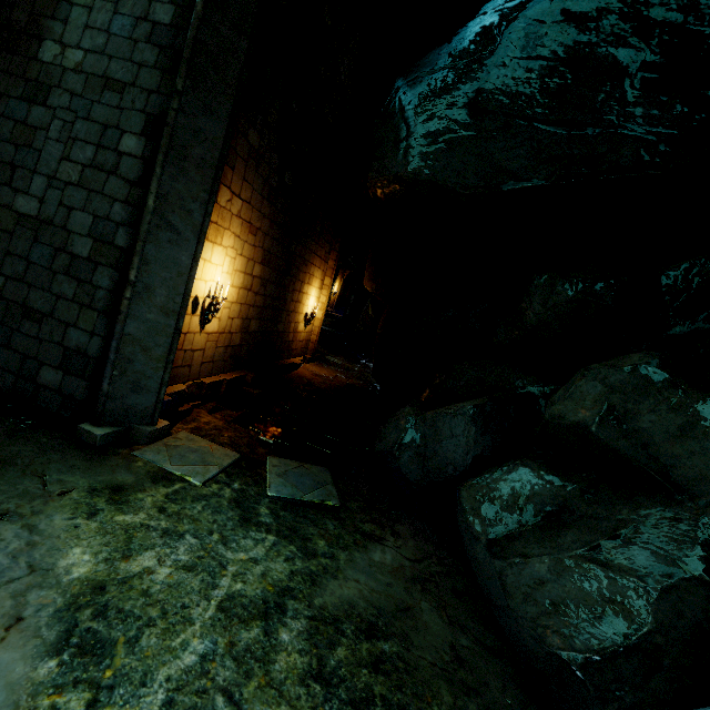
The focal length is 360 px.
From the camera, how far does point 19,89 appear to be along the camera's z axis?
5.53 m

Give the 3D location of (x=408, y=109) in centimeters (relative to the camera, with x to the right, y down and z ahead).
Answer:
(94, -429, 620)

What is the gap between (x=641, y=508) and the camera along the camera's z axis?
376 centimetres

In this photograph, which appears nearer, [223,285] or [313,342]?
[223,285]

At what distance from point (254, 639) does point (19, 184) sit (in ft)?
23.2

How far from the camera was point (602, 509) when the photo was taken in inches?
158

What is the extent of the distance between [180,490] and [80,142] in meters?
5.35

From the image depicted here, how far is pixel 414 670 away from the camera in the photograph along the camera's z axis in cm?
331

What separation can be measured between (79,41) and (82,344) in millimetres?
4642

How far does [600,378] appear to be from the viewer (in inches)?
167

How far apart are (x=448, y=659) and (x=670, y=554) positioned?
2366 millimetres

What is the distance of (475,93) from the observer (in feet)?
17.8

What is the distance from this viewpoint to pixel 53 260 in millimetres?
5332

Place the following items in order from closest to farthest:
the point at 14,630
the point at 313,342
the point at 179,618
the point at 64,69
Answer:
the point at 14,630
the point at 179,618
the point at 64,69
the point at 313,342

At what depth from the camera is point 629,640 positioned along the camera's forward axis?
10.3 feet

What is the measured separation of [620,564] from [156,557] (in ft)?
14.8

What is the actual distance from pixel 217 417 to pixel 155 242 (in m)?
3.56

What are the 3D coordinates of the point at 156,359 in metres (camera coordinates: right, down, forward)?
(-2.90, 0.07, 5.21)

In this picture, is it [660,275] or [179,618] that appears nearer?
[179,618]

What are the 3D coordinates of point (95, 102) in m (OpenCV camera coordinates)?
(-3.90, -3.80, 5.34)

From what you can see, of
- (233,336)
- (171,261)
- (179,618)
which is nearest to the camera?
(179,618)

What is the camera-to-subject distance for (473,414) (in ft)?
18.4

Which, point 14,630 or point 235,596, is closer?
point 14,630
